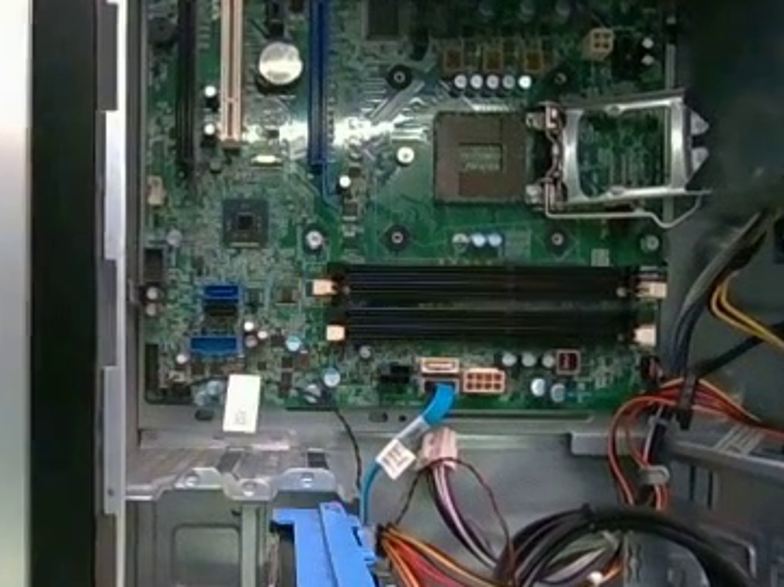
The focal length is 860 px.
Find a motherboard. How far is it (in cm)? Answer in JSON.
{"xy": [349, 245], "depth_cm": 40.3}
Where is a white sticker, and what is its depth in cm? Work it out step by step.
Location: (243, 386)
Opposite edges: (239, 433), (245, 374)
Size in pixels = sqrt((245 - 239)**2 + (433 - 374)**2) = 59 px
True size ~ 2.5 cm
Distance = focal length * true size / size in pixels = 860 * 2.5 / 59 = 36.4 cm
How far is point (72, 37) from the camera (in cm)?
24.8
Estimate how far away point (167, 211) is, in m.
0.404
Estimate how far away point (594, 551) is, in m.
0.397
